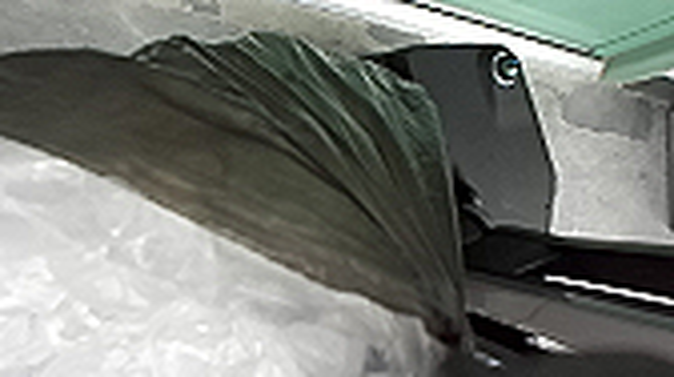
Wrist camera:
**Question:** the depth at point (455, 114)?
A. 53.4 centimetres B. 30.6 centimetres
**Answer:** A

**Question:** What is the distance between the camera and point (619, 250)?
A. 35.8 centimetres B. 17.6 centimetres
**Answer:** A

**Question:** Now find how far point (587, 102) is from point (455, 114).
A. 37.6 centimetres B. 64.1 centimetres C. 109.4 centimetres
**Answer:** C

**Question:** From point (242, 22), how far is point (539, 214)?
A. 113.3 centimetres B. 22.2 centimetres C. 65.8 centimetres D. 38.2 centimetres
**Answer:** C

